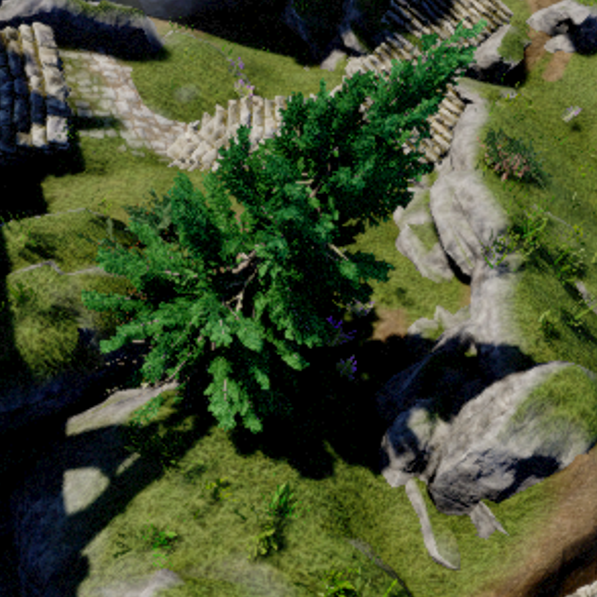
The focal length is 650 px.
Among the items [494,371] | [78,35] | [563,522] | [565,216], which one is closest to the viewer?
[563,522]

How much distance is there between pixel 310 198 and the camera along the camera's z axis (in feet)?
30.0

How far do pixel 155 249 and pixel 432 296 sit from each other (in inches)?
237

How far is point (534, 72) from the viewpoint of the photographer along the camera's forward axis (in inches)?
793

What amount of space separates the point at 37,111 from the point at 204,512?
10.2 m

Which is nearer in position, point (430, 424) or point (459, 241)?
point (430, 424)

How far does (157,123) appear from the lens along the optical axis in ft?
56.8

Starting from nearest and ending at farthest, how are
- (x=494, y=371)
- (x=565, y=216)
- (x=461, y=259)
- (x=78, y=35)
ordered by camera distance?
1. (x=494, y=371)
2. (x=461, y=259)
3. (x=565, y=216)
4. (x=78, y=35)

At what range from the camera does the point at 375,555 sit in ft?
34.3

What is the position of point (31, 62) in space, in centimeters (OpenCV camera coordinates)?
(-639, -585, 1647)

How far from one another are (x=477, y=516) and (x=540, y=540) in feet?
3.43

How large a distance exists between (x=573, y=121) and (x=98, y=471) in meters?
16.6

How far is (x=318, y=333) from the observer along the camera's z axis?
9686 millimetres

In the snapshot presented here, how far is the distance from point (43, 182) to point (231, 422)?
8200 mm

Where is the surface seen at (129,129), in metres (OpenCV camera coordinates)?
(-4.11, -4.30, 16.67)

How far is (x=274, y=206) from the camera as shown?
9000mm

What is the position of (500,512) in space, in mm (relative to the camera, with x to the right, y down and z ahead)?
(3343, 3443, 10708)

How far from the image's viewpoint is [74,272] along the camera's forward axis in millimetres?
12980

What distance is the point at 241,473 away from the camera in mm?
11156

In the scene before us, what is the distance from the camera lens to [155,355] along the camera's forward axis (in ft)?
34.4

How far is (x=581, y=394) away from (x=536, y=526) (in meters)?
2.21

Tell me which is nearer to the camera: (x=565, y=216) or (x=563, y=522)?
(x=563, y=522)

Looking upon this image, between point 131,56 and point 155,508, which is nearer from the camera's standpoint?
point 155,508
